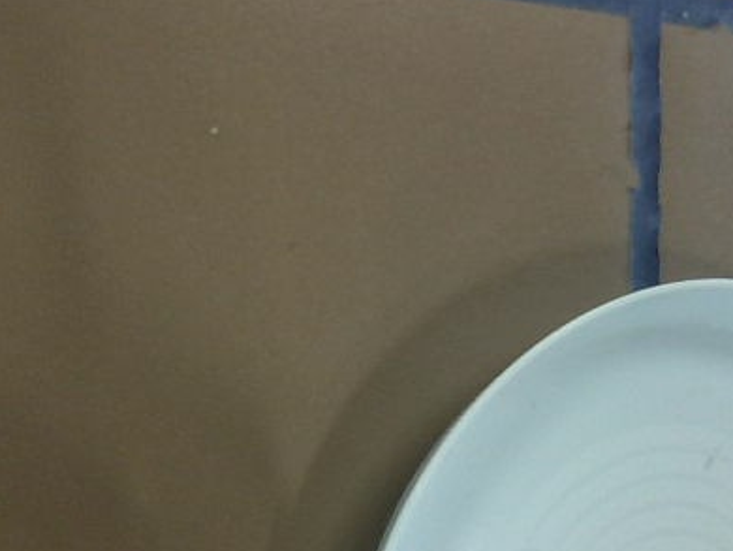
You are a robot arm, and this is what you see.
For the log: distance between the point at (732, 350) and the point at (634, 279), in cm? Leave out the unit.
3.1
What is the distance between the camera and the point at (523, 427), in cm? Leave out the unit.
19.3
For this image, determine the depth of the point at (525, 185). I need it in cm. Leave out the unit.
20.6
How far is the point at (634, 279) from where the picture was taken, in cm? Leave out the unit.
21.6
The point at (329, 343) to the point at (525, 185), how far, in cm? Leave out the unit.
6.1
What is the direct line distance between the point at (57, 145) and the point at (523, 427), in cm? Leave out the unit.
11.3
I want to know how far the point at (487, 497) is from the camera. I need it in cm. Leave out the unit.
19.2
